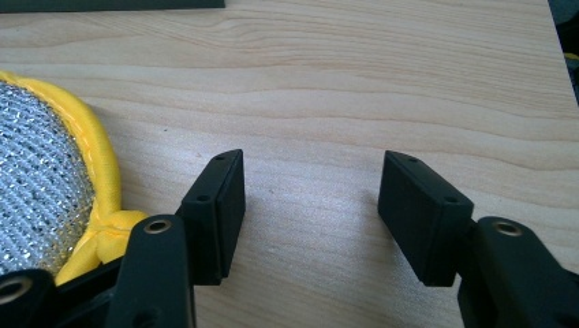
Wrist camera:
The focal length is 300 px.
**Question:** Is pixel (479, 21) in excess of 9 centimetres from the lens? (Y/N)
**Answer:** Y

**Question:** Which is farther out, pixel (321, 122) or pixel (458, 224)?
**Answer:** pixel (321, 122)

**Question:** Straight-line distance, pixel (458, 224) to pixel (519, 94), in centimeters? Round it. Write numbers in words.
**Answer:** eleven centimetres

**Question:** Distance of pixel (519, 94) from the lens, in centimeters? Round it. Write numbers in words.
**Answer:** fourteen centimetres

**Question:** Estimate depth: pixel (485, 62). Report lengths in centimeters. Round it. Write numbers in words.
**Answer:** fifteen centimetres

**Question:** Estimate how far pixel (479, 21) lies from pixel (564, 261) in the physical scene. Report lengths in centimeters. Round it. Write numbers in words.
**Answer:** thirteen centimetres

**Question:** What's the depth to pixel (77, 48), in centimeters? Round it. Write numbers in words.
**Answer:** fifteen centimetres

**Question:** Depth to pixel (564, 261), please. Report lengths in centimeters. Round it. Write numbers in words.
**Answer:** ten centimetres

